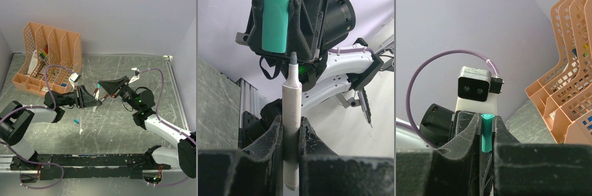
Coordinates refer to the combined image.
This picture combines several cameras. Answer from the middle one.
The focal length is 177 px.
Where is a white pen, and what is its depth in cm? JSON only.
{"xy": [291, 102], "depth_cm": 10.7}
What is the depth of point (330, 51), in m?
0.359
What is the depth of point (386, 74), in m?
1.174
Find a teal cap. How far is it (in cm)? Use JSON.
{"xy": [275, 25], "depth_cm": 8.5}
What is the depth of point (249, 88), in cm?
73.3
